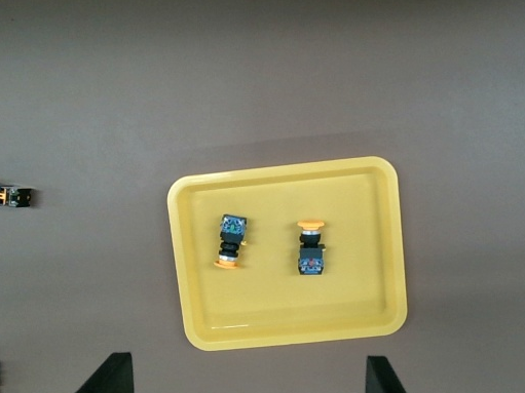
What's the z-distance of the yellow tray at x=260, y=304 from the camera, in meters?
0.616 meters or so.
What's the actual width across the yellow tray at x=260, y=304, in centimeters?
It's about 33.0 centimeters across.
